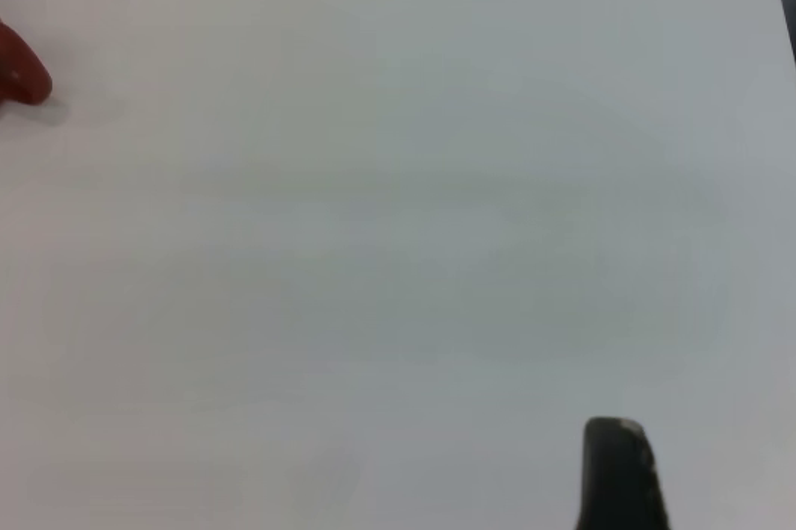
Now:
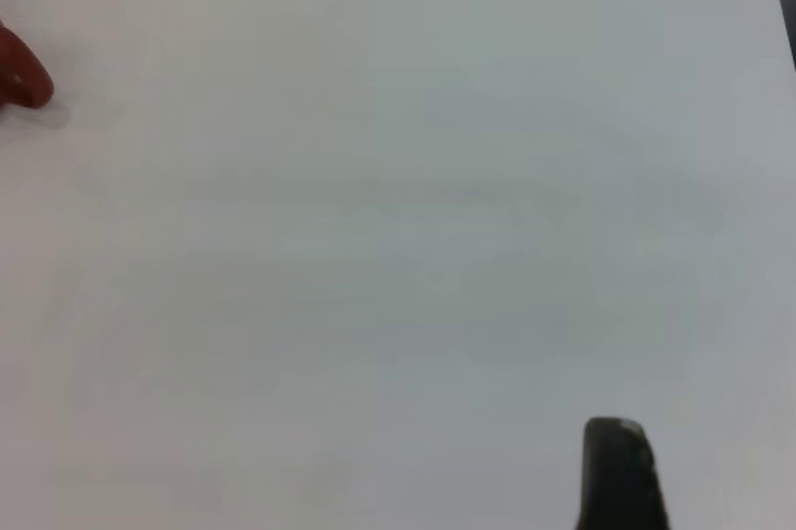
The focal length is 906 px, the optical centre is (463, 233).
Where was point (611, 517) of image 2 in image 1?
on the gripper
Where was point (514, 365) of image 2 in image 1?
[514, 362]
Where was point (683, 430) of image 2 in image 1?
[683, 428]
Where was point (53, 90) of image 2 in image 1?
[51, 86]
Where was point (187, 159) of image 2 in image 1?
[185, 156]
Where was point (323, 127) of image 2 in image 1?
[322, 124]
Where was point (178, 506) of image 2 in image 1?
[177, 505]
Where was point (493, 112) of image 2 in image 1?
[492, 109]
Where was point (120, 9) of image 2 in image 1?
[118, 6]
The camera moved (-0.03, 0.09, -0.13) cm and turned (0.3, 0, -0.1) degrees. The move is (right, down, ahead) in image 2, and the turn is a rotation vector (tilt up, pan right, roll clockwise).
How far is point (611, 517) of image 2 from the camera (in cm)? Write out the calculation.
Same point in image 1: it moves with the camera, so can't triangulate
Depth ≈ 9.9 cm
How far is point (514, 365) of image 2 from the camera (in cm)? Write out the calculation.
Same point in image 1: (514, 362)
Lens distortion: small
Without the rotation = (514, 362) rotated by (-0.3, 0, 0.1) degrees = (514, 367)
Disparity in y = 367 − 365 = 2 px, too small to triangulate
Depth ≈ 49.4 cm
